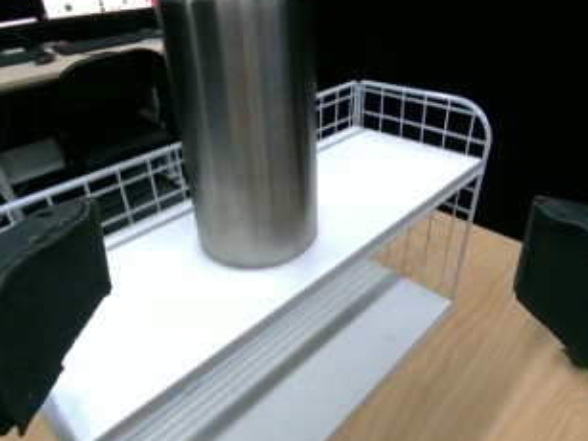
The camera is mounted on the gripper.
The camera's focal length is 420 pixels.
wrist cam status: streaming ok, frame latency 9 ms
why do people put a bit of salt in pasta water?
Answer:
It seasons the pasta as it cooks.
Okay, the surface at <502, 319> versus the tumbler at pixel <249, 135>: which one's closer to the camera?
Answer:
The tumbler at pixel <249, 135>
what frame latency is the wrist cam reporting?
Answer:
The wrist cam is reporting a frame latency of 9 ms.
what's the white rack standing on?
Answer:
A wood-grain surface
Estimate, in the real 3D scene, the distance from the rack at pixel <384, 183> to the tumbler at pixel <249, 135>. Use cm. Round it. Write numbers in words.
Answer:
Seventeen centimetres
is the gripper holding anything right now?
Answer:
No, nothing
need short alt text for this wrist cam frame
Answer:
Metal cylinder on a white wire-sided shelf
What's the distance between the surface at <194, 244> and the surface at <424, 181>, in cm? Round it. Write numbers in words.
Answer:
Twenty centimetres
